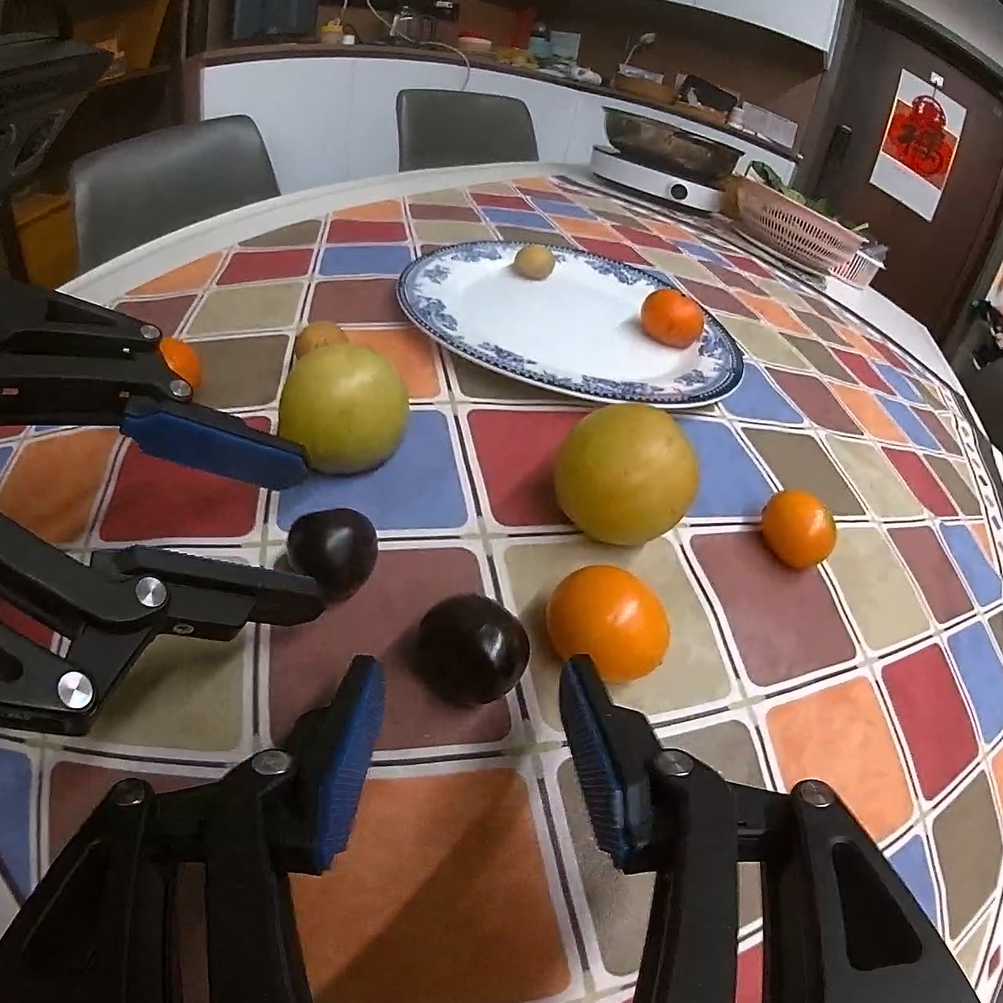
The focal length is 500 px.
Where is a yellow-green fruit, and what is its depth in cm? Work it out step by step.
Location: (628, 467)
Opposite edges: (583, 418), (667, 530)
Apparent size = √((667 - 583)² + (530 - 418)²) = 140 px
Real size ≈ 4.6 cm
Distance from the camera = focal length × real size / apparent size = 500 × 4.6 / 140 = 16.4 cm
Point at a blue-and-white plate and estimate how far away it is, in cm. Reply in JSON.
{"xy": [569, 335], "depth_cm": 27.3}
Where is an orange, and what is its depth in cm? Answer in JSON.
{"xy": [606, 613], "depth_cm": 13.1}
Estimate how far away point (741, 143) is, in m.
1.205
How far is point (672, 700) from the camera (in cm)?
14.2
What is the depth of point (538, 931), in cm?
9.6
